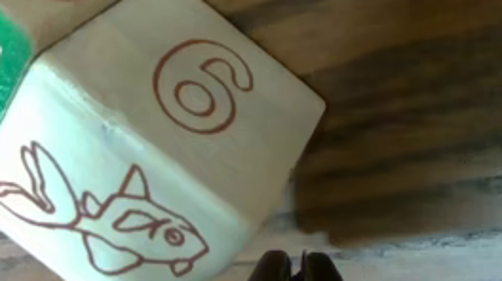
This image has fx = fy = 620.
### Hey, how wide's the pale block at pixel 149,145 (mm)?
29 mm

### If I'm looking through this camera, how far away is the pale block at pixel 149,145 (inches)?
2.5 in

